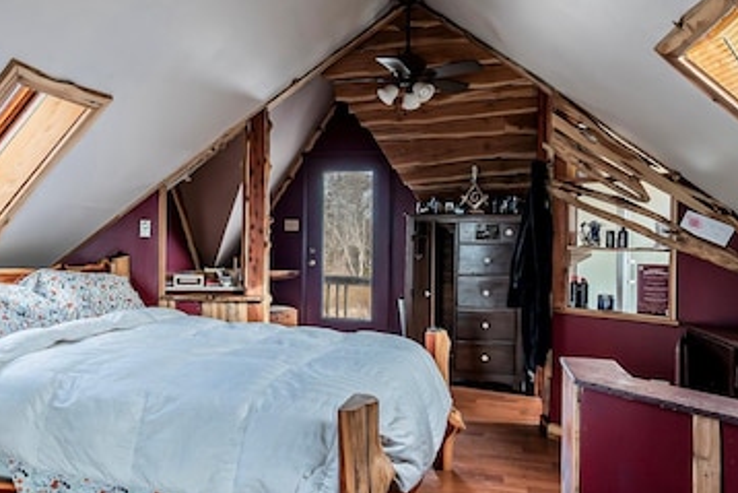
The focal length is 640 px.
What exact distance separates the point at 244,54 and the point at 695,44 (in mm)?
2334

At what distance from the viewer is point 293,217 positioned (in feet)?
22.5

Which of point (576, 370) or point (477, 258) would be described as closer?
point (576, 370)

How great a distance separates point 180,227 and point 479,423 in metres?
2.86

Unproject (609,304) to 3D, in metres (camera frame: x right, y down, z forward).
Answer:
(1.57, 0.39, 4.53)

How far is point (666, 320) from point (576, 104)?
1455 mm

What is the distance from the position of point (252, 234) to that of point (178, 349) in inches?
77.2

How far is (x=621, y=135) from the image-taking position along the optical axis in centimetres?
411

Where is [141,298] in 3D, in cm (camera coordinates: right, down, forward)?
(-166, 38, 442)

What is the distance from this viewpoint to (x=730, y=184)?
333cm

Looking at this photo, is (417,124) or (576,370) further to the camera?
(417,124)

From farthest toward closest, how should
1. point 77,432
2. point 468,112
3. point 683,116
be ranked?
point 468,112 > point 683,116 > point 77,432

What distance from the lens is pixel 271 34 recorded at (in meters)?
3.73

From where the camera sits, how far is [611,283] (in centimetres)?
497

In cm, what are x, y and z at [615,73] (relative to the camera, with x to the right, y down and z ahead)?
(109, -78, 309)

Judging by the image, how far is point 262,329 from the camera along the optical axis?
3.49m

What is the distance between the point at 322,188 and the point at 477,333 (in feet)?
7.60

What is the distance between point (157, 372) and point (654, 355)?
3204mm

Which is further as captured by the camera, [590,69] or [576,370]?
[590,69]

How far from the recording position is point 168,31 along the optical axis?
2989 millimetres

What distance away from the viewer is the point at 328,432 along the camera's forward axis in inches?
76.6

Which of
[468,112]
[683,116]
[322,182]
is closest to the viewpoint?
[683,116]

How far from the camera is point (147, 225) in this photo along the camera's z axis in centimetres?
451
